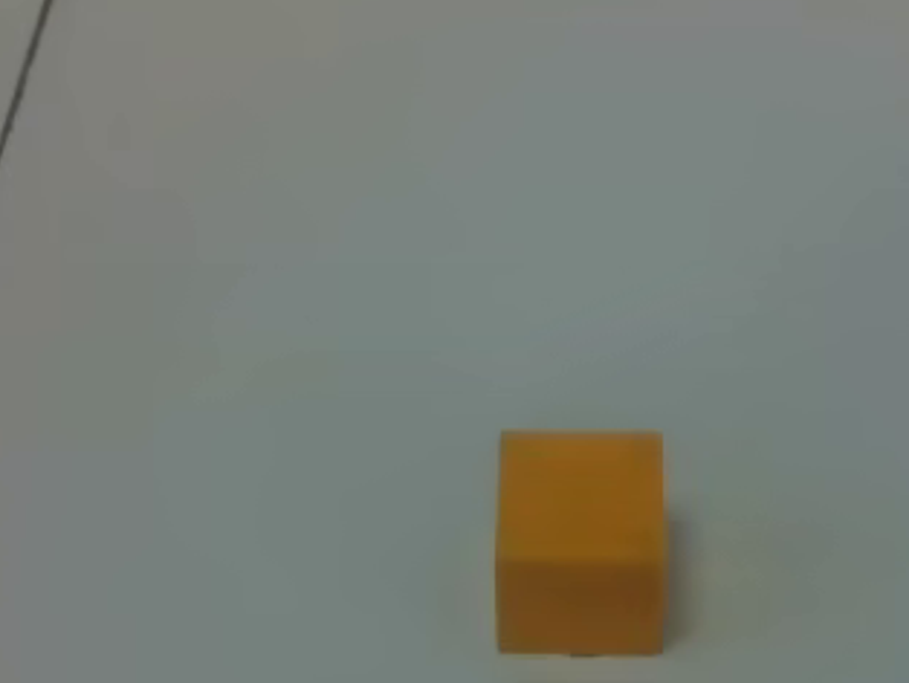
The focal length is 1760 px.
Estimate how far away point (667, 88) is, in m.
0.582
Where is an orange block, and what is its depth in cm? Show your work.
Pixel: (577, 493)
Edges: (581, 432), (581, 652)
Span in the image = 652 − 432 = 220 px
Real span ≈ 5.5 cm
Distance = focal length × real span ÷ span in the image = 1760 × 5.5 ÷ 220 = 44.0 cm
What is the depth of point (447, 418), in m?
0.492
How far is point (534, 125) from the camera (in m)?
0.570
